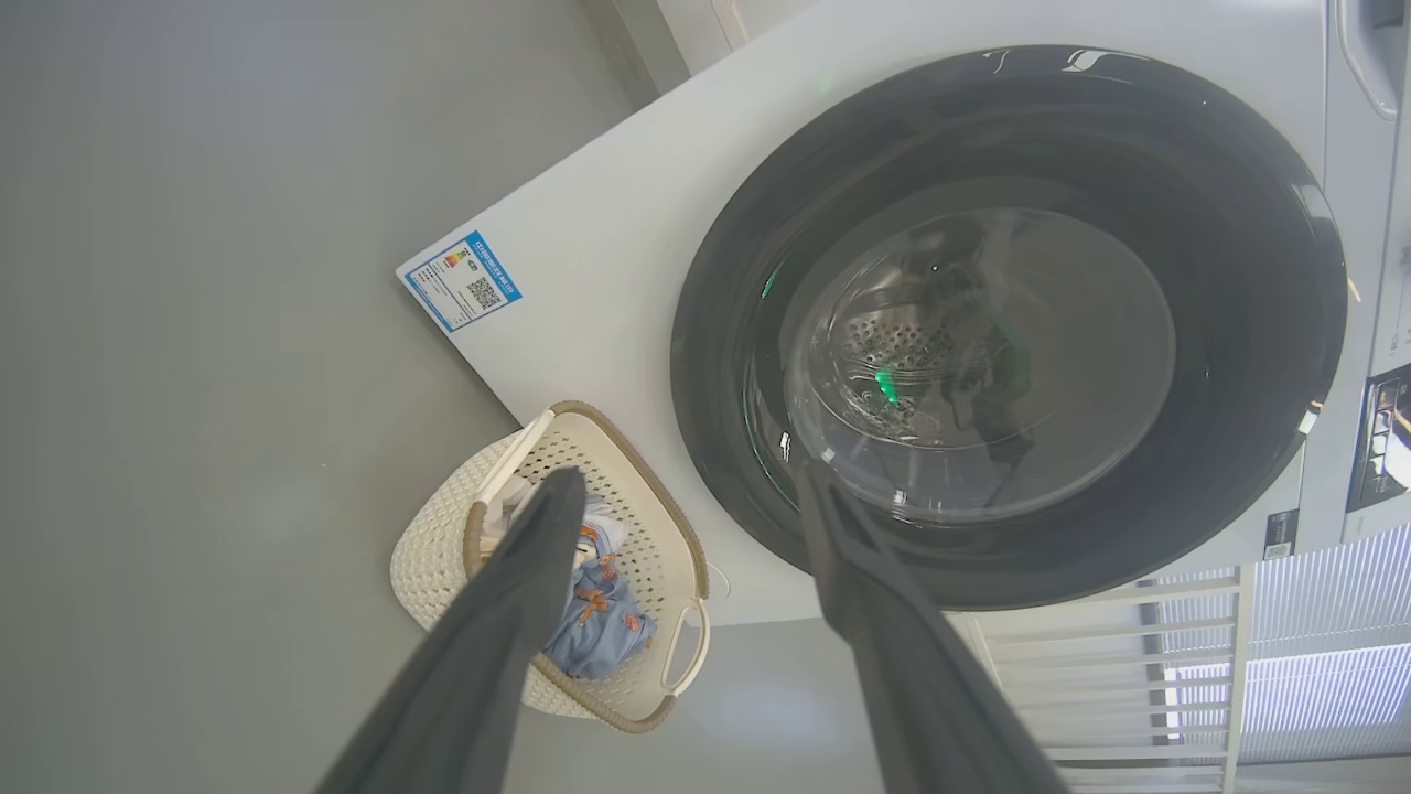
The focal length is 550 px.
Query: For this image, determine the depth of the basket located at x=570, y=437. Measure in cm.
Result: ~52.8 cm.
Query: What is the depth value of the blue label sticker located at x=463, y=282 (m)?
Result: ~0.476 m.
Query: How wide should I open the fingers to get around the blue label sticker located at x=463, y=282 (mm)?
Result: ~63 mm.
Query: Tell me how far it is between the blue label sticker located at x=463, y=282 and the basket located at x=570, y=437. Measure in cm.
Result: ~17.1 cm.
